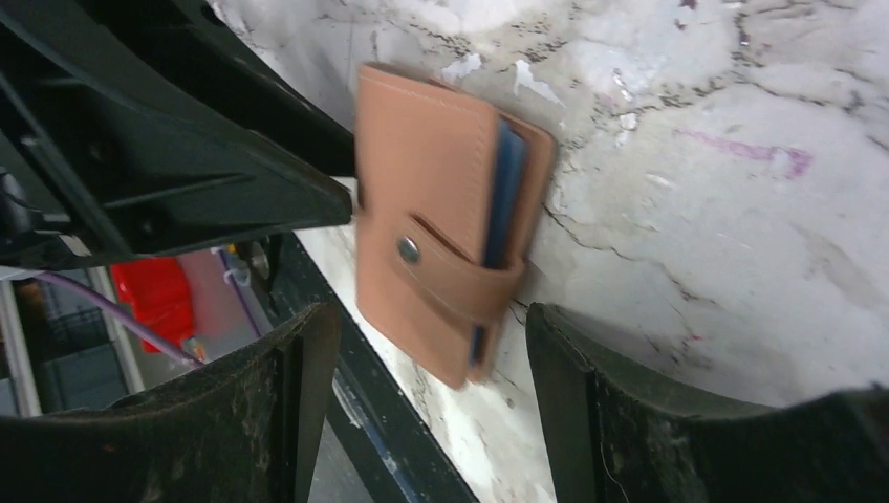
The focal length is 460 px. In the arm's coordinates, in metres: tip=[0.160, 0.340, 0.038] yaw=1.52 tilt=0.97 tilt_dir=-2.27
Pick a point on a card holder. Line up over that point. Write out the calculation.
Card holder: pixel (430, 296)
Spot straight below the gripper: (442, 307)
Gap right in the picture ≈ -0.007 m
Gap up in the picture ≈ 0.002 m
Picture right, in the arm's axes = (cos(yaw), sin(yaw)) = (cos(1.52), sin(1.52)) = (0.051, 0.999)
Picture up, in the arm's axes = (-sin(yaw), cos(yaw)) = (-0.999, 0.051)
Move = gap right × picture right + gap up × picture up = -0.007 × (0.051, 0.999) + 0.002 × (-0.999, 0.051) = (-0.002, -0.007) m
New position = tip + move = (0.160, 0.340) + (-0.002, -0.007) = (0.158, 0.333) m
Distance to move = √((-0.002)² + (-0.007)²) = 0.007 m
Lined up before moving (within 0.02 m)? 0.007 < 0.02, so yes
